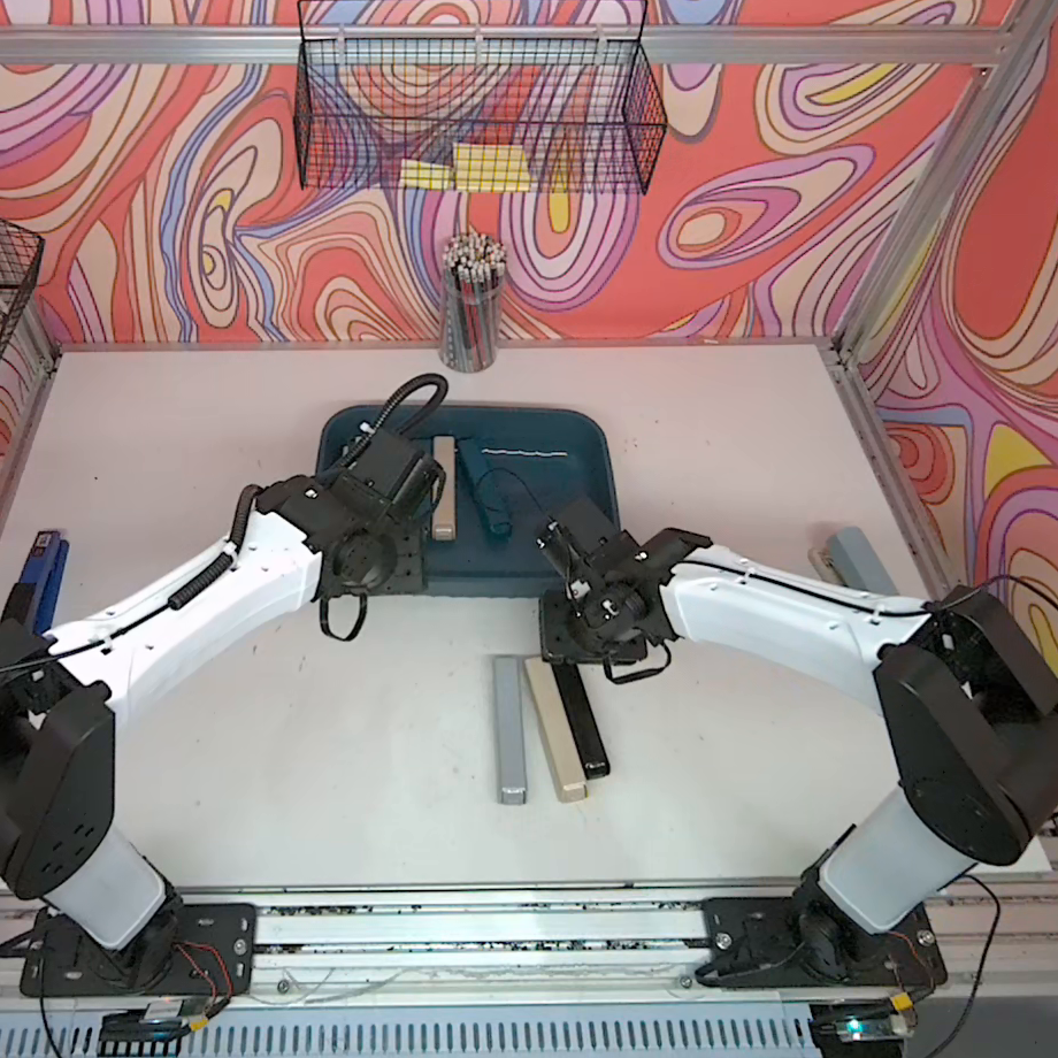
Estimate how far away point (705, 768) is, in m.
0.861
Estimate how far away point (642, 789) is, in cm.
83.5
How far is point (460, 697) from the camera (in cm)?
89.8
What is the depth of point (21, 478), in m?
1.101
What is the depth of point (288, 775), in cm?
85.8
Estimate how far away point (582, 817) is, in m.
0.822
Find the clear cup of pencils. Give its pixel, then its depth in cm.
(473, 297), 109.3 cm
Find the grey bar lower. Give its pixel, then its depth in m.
(508, 674), 0.879 m
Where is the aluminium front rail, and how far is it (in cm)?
(349, 987), 73.9 cm
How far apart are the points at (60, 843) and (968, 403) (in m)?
1.051
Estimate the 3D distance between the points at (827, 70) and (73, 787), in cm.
102.6
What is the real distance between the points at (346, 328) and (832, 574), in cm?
71.3
